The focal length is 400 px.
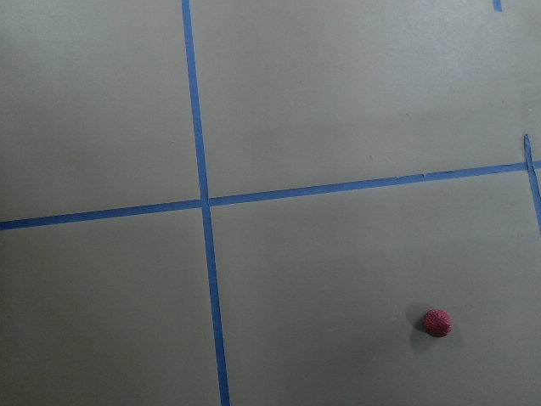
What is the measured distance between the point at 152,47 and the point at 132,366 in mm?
381

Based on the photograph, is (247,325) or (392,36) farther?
(392,36)

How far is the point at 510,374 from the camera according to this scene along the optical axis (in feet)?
1.476

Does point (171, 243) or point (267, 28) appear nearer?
point (171, 243)

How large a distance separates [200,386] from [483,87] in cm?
49.5

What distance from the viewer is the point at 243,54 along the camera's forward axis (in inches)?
19.45

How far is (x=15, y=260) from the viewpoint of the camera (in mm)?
456

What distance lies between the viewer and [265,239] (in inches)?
18.30

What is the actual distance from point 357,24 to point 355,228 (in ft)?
0.853

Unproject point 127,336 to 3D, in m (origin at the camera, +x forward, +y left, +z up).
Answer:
(0.447, 0.162, -0.152)

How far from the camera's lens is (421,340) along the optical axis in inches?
17.85

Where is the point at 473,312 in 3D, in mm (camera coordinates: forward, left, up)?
(458, -236, -128)

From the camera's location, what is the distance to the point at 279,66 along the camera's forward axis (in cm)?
49.3

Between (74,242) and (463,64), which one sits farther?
(463,64)

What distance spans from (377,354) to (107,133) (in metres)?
0.410

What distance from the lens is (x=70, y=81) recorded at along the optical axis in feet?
1.591

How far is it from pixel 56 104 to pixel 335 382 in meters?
0.466

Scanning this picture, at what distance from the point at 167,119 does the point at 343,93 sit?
8.59 inches

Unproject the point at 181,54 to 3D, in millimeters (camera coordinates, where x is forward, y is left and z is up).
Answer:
(492, 111, 184)

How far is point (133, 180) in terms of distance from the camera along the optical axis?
47.1 cm

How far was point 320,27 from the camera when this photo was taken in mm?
501
